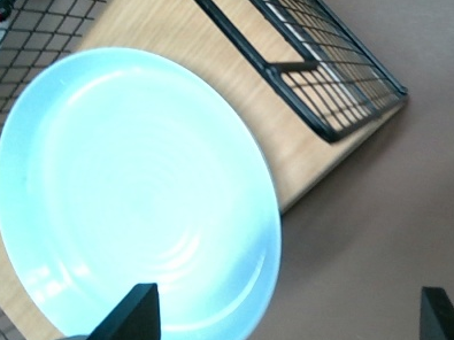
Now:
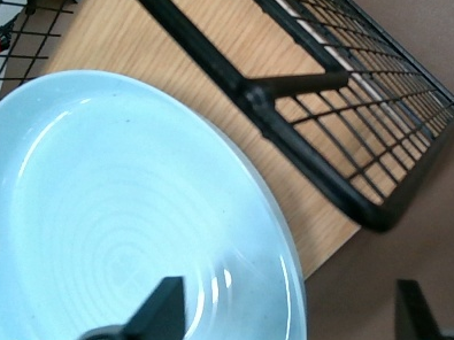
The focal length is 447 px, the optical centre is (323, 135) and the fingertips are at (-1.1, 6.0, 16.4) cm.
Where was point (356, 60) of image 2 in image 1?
[324, 53]
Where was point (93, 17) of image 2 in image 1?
[123, 7]
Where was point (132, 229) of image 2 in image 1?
[149, 171]
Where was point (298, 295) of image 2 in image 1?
[275, 219]
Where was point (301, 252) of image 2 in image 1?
[278, 189]
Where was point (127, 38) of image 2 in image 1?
[150, 25]
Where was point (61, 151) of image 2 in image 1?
[91, 109]
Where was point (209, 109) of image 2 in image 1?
[215, 81]
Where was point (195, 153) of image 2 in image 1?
[204, 113]
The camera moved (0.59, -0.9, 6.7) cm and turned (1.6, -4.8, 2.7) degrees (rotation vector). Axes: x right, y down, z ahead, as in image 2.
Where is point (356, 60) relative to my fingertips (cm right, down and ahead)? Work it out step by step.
In image 1: (324, 53)
Lens distortion: small
Without the rotation = (324, 53) rotated by (-1.6, 4.8, -2.7) degrees = (358, 65)
Shift in y = 65 − 60 = 5 px, too small to triangulate
Depth by eye ≈ 16.0 cm
Right of the camera = (x − centre x) × depth / focal length = (356 − 323) × 16.0 / 447 = 1.2 cm
Down from the camera = (y − centre y) × depth / focal length = (60 − 135) × 16.0 / 447 = -2.7 cm
Offset = (right, down, depth) − fingertips = (1.2, -2.7, 16.0) − (-1.1, 6.0, 16.4) = (2.3, -8.7, -0.4) cm
Between the fingers? no
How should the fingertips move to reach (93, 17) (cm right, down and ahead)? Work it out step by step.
In image 1: (123, 7)
Lens distortion: small
Without the rotation = (123, 7) rotated by (-1.6, 4.8, -2.7) degrees = (162, 33)
Shift in x = 162 − 93 = 69 px
Pixels from centre = 162 − 323 = -161 px
Depth = (focal length × move right − pixels from centre × move ahead) / shift = (447 × 0.59 − (-161) × 6.7) / 69 = (263.73 − (-1078.7)) / 69 = 1342.43 / 69 = 19.5 cm
Right of the camera = (x − centre x) × depth / focal length = (93 − 323) × 19.5 / 447 = -10.0 cm
Down from the camera = (y − centre y) × depth / focal length = (17 − 135) × 19.5 / 447 = -5.1 cm
Offset = (right, down, depth) − fingertips = (-10.0, -5.1, 19.5) − (-1.1, 6.0, 16.4) = (-8.9, -11.1, 3.1) cm
Between the fingers? no
